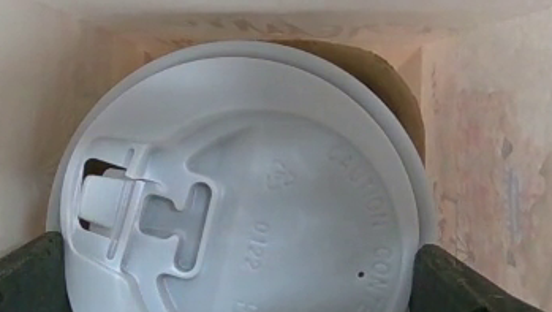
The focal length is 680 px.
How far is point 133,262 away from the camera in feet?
0.470

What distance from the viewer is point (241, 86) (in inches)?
5.70

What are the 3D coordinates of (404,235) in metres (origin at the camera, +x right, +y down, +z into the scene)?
(0.027, 0.017, 0.143)

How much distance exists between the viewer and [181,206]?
14.5cm

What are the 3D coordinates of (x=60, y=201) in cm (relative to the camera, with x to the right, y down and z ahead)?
(-4.6, 1.0, 14.4)

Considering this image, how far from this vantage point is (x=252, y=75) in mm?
145

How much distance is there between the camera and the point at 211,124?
5.72 inches

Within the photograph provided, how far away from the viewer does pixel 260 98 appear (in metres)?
0.145

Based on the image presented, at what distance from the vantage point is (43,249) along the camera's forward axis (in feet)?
0.435

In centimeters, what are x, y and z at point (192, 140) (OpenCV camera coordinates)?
(-1.8, -0.3, 14.5)

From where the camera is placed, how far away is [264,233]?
145 millimetres

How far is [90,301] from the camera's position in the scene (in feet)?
0.462
